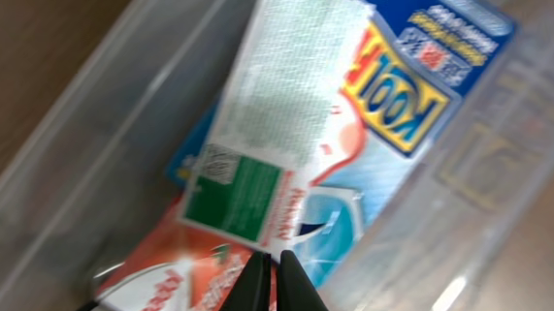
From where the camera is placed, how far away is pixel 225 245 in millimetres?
149

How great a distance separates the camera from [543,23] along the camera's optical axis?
19.4 centimetres

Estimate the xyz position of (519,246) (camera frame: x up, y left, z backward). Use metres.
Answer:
(-0.053, -0.142, -0.187)

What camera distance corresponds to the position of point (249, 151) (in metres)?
0.132

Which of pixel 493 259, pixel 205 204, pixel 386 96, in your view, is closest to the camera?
pixel 205 204

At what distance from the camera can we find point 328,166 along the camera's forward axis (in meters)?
0.159

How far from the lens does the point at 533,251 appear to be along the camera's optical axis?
187 millimetres

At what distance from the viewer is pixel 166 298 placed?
0.148 m

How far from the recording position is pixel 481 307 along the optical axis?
0.186 meters

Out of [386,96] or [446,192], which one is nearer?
[386,96]

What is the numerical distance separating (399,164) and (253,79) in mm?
83

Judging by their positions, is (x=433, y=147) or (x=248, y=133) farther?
(x=433, y=147)

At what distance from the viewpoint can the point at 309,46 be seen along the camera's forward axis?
0.136 meters

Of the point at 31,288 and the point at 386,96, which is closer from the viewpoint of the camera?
the point at 386,96

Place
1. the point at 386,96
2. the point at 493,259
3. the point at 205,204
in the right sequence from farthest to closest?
the point at 493,259 → the point at 386,96 → the point at 205,204

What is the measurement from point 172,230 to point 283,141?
0.070 meters

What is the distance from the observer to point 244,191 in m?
0.131

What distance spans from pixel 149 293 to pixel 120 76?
13.1 cm

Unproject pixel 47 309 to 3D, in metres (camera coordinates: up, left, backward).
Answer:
(-0.095, 0.142, -0.188)

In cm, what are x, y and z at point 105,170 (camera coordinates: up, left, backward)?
(-0.9, 10.7, -19.2)

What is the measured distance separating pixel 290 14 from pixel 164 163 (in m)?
0.113

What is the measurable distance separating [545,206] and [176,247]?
210mm

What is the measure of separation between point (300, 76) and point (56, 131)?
16.1 centimetres
